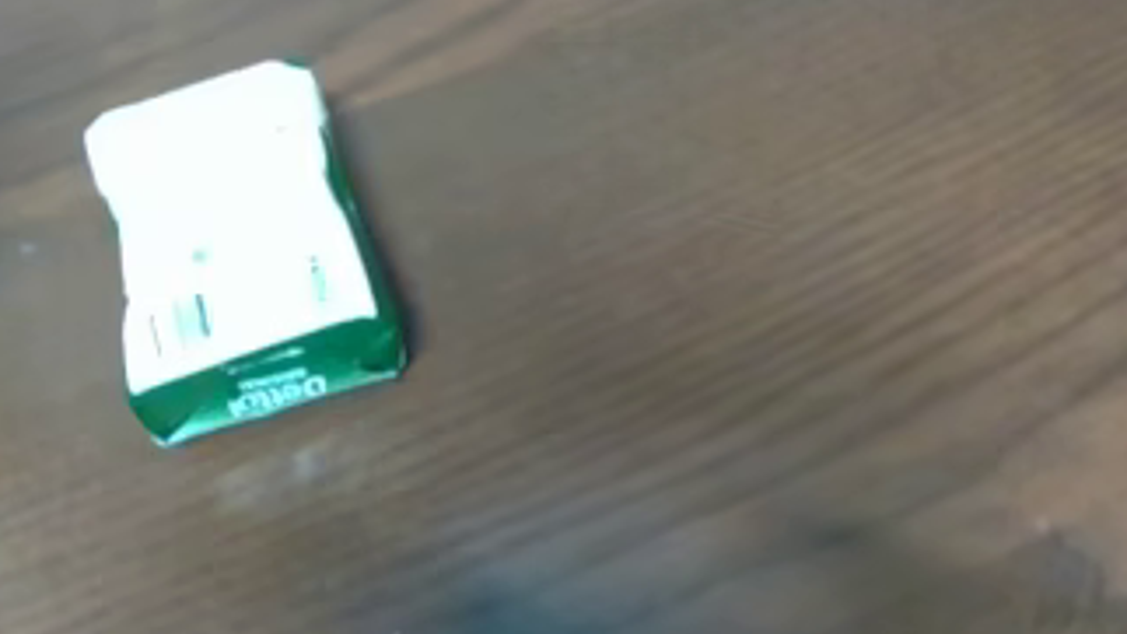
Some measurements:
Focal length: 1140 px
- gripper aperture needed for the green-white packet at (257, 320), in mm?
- Just about 53 mm.
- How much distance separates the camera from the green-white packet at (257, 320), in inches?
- 9.2 in from the camera.
